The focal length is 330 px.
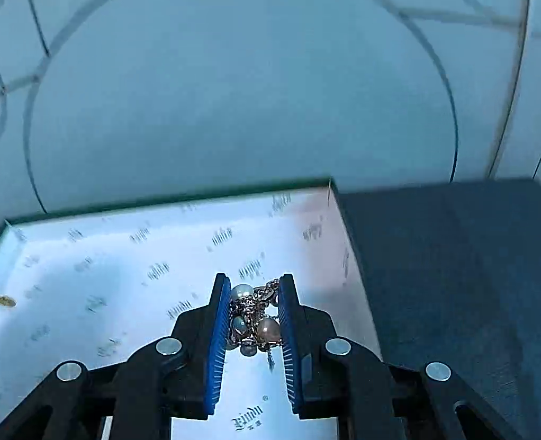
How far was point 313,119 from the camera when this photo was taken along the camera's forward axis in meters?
0.29

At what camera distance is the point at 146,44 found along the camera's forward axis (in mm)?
225

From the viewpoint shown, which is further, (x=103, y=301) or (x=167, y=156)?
(x=167, y=156)

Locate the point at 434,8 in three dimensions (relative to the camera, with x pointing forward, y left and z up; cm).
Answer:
(20.9, -14.4, 17.8)

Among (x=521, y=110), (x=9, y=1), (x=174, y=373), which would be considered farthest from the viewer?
(x=521, y=110)

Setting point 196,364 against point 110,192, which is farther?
point 110,192

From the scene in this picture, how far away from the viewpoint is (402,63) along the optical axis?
247 mm

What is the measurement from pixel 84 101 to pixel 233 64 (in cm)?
14.5

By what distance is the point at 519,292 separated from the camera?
7.69 inches

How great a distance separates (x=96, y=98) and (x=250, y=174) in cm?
16.9

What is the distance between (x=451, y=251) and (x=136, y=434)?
0.25 meters

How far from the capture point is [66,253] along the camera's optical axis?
26.5 cm

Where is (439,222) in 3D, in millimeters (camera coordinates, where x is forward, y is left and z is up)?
(256, -147, -4)

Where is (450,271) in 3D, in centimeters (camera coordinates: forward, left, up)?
(22.1, -13.9, -4.1)

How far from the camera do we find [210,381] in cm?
7.2

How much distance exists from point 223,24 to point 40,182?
0.28 metres

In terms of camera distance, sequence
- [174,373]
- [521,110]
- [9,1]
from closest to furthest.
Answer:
[174,373] < [9,1] < [521,110]

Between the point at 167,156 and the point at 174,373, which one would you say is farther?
the point at 167,156

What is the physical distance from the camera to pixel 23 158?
288 millimetres

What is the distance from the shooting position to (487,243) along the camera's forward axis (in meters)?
0.23

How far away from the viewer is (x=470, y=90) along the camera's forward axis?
0.864ft

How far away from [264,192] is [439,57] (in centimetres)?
20.5

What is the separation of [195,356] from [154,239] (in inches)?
8.22
